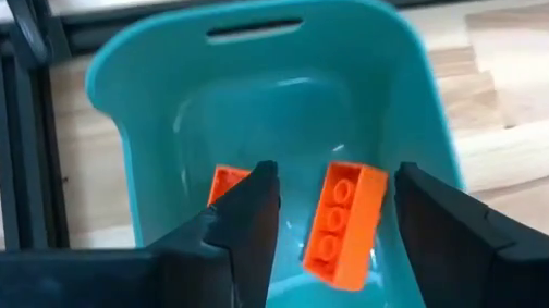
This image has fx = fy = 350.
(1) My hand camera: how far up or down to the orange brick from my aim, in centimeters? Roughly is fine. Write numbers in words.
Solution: Down six centimetres.
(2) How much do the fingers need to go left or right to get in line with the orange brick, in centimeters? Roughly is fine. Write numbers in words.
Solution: Right one centimetre.
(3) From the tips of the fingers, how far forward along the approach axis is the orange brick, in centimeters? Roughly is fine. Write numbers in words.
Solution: Six centimetres.
